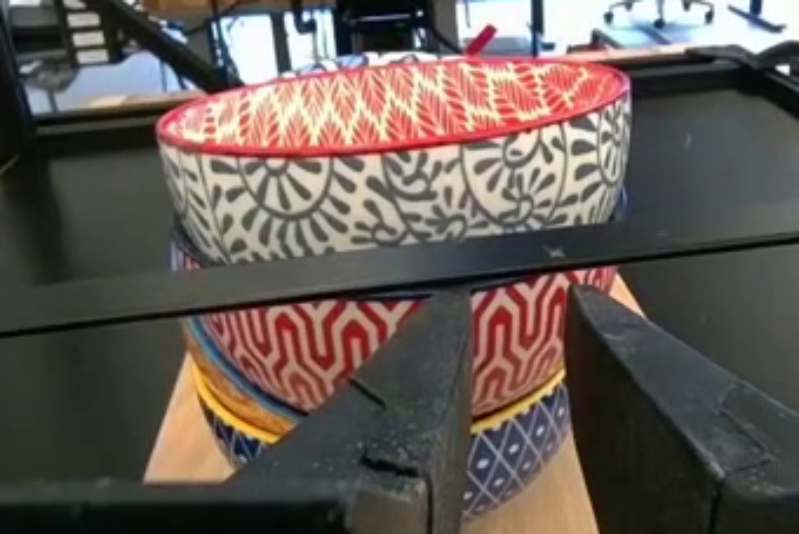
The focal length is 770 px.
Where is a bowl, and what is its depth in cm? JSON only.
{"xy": [457, 149], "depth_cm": 15.4}
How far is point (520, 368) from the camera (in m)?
0.189
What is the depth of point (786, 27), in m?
4.730
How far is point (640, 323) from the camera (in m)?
0.091
